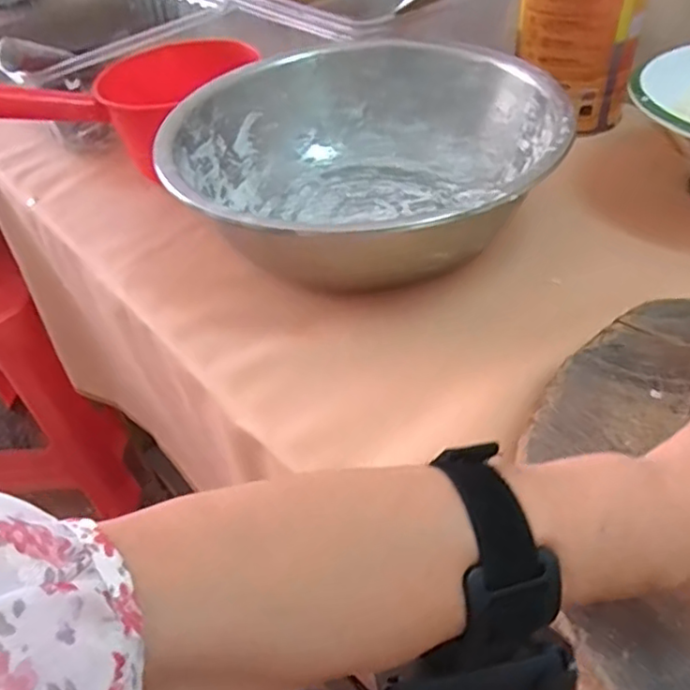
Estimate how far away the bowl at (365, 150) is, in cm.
57.0
